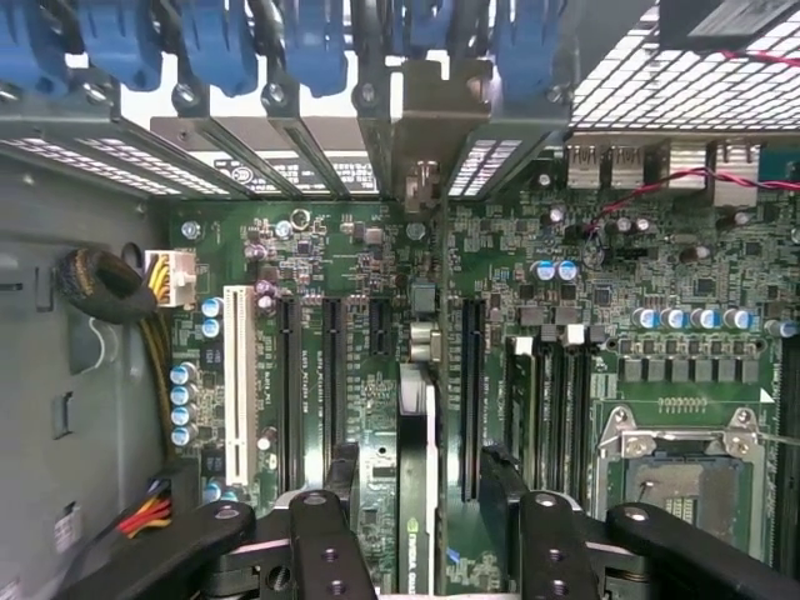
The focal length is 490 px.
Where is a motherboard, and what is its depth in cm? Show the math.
Position in the image: (613, 350)
Edge pixels: (172, 395), (782, 388)
Size in pixels = sqrt((782 - 172)^2 + (395 - 388)^2) = 610 px
True size: about 27.2 cm
Depth = focal length * true size / size in pixels = 490 * 27.2 / 610 = 21.8 cm
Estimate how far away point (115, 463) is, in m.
0.192
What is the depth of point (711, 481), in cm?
22.0
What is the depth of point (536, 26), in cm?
9.2
